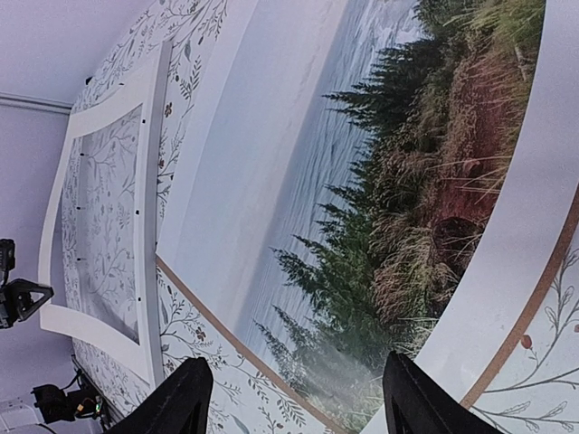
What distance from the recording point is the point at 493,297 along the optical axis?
12.5 cm

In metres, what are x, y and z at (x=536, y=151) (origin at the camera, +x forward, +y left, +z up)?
(0.112, -0.116, 0.030)

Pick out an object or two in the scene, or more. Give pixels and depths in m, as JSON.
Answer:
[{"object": "brown backing panel", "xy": [239, 345], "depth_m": 0.229}]

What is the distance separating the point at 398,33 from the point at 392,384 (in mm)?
179

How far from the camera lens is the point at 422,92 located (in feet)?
0.484

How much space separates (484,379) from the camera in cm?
12.3

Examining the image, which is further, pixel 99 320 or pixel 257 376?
pixel 99 320

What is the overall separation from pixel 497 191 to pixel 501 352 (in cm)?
8.0

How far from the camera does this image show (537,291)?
4.37 inches

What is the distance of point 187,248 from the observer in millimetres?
272

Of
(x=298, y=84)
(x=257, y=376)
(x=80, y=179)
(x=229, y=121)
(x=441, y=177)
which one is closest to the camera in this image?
(x=441, y=177)

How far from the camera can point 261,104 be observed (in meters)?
0.219

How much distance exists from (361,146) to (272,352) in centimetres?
15.2

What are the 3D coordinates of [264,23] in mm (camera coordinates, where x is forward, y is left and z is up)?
(221, 22, 159)

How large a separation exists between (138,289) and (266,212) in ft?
0.670

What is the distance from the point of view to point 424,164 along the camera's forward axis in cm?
14.8

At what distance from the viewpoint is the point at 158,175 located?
1.034 feet

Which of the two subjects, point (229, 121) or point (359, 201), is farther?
point (229, 121)
